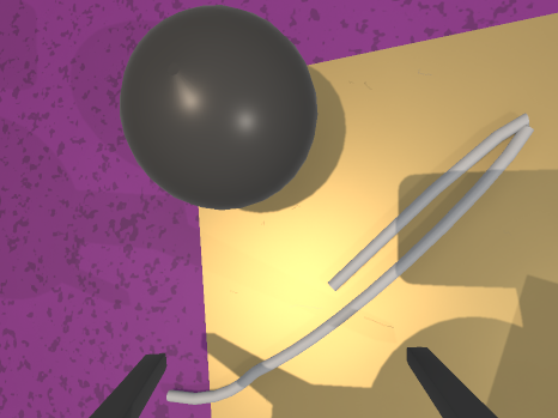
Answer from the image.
1. Are my finger tips less than 100 mm off from the ball?
Yes.
2. Is the spot at pixel x=351, y=278 higher or lower than the gripper's aim point in the wrist camera, and by what distance?
22 mm up.
3. Looking down from my wrist, is the spot at pixel x=317, y=12 off to my left?
No.
4. Looking down the gripper's axis, how far ahead of the tips is the spot at pixel x=351, y=278?
19 mm.
5. Please tell me how far I should go up or down in the end effector's frame to center on the spot at pixel x=317, y=12.
127 mm up.
